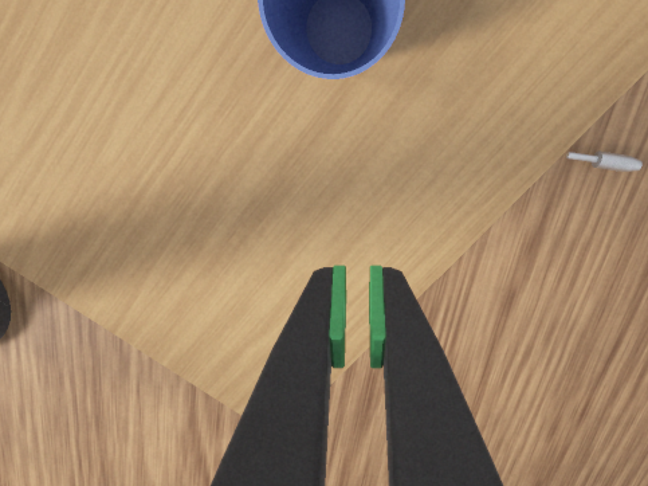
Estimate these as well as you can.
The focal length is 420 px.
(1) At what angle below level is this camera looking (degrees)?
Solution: 70°
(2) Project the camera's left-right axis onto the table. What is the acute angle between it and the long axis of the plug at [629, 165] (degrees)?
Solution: 7°
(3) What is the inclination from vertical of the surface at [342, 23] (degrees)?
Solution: 90°
